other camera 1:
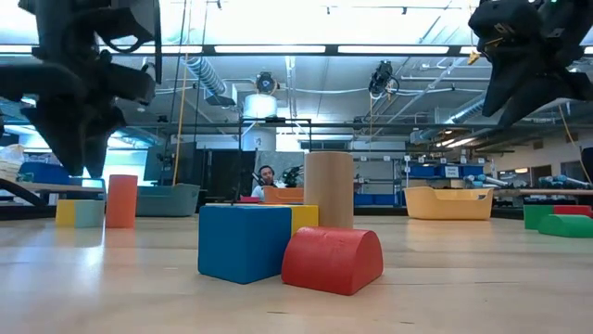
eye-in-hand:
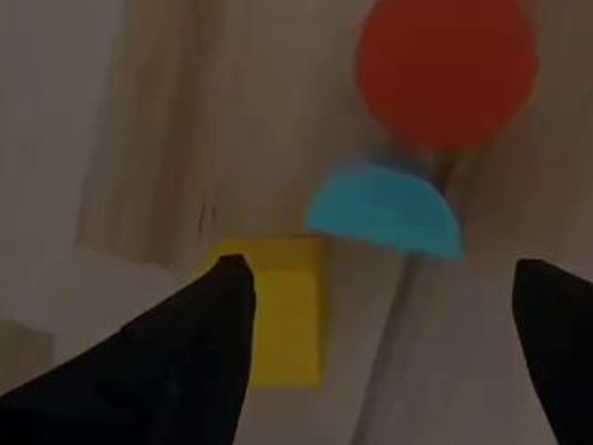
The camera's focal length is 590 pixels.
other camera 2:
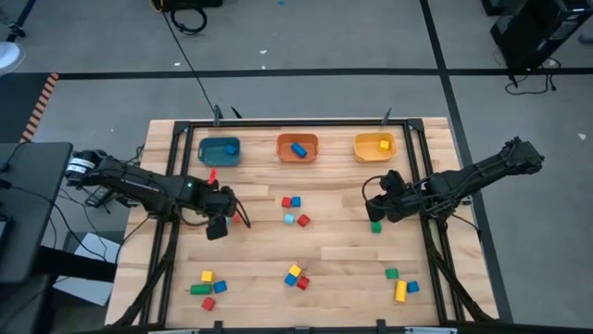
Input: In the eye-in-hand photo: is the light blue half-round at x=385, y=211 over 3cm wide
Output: no
